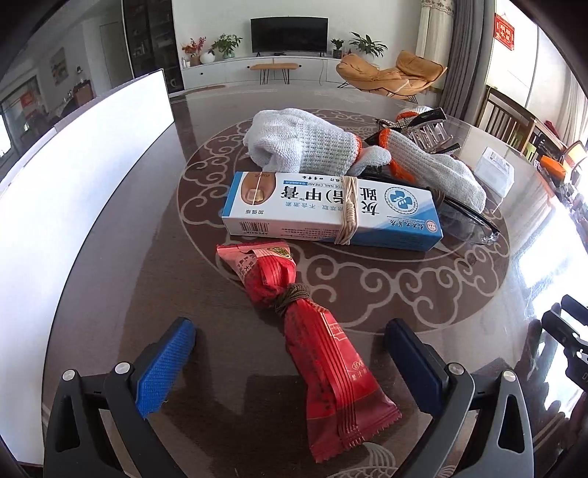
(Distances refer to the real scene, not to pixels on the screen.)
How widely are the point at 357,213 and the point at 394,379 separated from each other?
9.3 centimetres

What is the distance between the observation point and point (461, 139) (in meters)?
0.284

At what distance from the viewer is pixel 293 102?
314 millimetres

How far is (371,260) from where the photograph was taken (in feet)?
0.441

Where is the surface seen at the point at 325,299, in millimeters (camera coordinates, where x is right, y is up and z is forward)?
(20, -24, 119)

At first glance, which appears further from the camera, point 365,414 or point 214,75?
point 214,75

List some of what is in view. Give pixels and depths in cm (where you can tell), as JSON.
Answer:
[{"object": "red snack packet", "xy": [312, 331], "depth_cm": 8.5}, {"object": "white board", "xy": [85, 184]}]

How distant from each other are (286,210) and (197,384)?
0.105 metres

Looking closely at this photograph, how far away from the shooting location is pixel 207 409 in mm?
85

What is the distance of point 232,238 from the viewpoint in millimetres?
145

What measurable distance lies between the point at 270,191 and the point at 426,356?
12.0 centimetres

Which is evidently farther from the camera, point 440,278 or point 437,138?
point 437,138

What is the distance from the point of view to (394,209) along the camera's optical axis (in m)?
0.128

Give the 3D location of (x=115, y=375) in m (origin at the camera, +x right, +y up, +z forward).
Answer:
(-0.062, -0.043, 0.055)

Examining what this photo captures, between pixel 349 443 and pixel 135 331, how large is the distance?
0.123 metres

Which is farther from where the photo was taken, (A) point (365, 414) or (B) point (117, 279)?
(B) point (117, 279)

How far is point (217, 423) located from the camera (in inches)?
3.20

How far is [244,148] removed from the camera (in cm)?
21.7
